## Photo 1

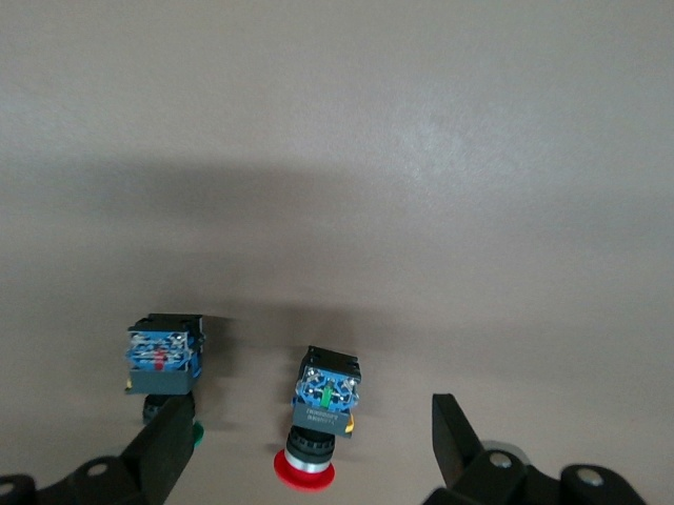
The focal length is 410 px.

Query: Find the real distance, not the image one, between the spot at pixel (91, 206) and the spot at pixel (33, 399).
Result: Approx. 5.3 inches.
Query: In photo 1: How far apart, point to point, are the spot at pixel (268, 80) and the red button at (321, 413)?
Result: Approx. 7.5 inches.
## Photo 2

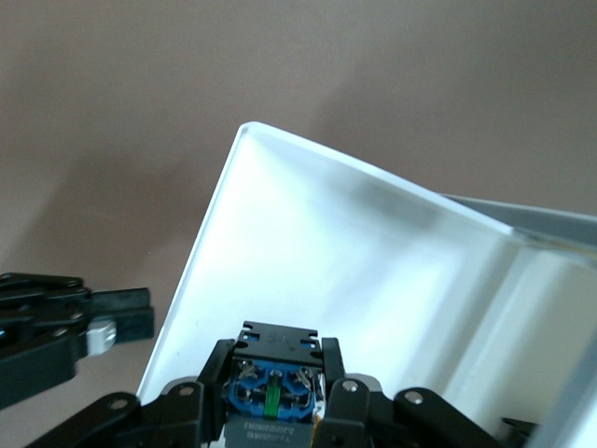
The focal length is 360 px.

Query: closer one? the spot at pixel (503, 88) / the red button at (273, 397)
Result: The red button at (273, 397).
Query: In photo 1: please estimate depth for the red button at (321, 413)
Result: Approx. 9.2 inches.
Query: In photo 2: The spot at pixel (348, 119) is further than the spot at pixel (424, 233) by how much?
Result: Approx. 4.4 inches.
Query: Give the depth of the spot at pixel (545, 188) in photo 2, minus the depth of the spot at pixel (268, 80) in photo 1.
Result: 7.6 inches.
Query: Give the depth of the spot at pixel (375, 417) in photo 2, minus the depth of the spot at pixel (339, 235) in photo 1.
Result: -5.3 inches.
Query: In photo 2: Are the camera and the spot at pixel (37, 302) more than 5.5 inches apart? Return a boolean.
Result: True
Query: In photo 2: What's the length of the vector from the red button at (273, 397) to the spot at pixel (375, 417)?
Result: Approx. 1.5 inches.
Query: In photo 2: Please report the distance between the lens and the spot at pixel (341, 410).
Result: Approx. 4.1 inches.
